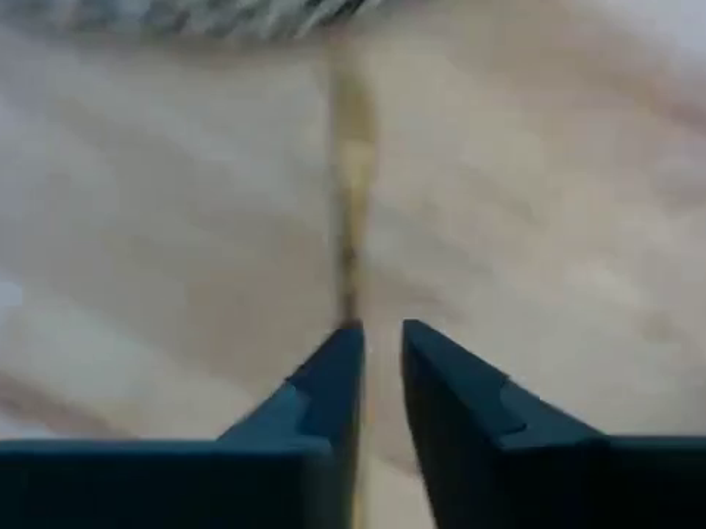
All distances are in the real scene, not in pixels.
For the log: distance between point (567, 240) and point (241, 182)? Around 12.2cm
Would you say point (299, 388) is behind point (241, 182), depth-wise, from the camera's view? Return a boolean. False
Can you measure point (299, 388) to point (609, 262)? Around 15.4cm
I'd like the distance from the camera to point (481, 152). Around 17.5cm
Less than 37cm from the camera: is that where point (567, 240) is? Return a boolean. True
